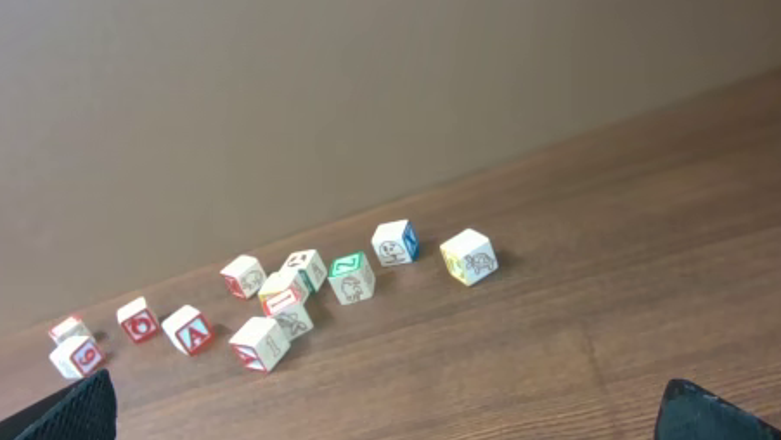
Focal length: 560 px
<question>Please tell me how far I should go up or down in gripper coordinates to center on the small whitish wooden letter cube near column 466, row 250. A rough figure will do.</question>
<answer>0.15m down</answer>
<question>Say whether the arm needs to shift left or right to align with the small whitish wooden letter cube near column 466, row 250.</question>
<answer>Right</answer>
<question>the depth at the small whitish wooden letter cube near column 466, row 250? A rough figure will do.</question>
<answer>0.44m</answer>
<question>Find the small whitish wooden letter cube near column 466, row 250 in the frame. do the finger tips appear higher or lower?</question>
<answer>Lower</answer>
